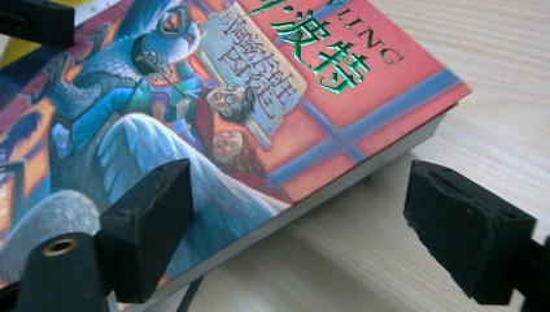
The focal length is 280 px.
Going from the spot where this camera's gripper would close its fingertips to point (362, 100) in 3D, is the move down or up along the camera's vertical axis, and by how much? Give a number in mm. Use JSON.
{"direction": "up", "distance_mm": 28}

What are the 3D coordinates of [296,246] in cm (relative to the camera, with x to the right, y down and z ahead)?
(1.2, 4.9, 15.2)

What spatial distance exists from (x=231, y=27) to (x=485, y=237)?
5.05 inches

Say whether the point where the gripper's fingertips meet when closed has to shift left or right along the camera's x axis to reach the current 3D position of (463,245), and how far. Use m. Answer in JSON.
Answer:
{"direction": "right", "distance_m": 0.036}

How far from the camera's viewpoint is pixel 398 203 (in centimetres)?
15.0

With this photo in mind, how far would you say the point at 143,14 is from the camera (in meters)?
0.155

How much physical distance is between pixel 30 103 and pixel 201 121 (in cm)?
9.6

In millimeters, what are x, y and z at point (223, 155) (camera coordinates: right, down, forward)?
(-20, 0, 109)

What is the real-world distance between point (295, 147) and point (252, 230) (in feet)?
0.111

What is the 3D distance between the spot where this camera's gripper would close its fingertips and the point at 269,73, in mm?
44

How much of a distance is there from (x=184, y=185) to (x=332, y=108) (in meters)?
0.062

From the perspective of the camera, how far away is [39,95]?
142 mm

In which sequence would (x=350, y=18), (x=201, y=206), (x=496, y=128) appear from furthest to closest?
(x=496, y=128) → (x=350, y=18) → (x=201, y=206)

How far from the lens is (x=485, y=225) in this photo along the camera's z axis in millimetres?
60

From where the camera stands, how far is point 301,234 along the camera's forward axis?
154 mm

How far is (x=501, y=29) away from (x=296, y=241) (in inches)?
7.41

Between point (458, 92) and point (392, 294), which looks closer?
point (458, 92)

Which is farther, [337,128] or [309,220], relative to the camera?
[309,220]

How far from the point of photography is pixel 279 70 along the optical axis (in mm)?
121

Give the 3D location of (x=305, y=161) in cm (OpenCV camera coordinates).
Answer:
(1.1, 0.2, 10.3)

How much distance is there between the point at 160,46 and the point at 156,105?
3.8cm

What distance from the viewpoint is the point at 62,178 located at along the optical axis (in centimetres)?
11.9

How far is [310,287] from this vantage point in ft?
0.465

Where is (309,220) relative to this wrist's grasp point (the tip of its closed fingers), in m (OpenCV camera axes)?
(0.010, 0.029, 0.044)

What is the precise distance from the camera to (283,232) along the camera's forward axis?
0.157 metres

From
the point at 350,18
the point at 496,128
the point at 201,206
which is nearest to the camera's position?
the point at 201,206
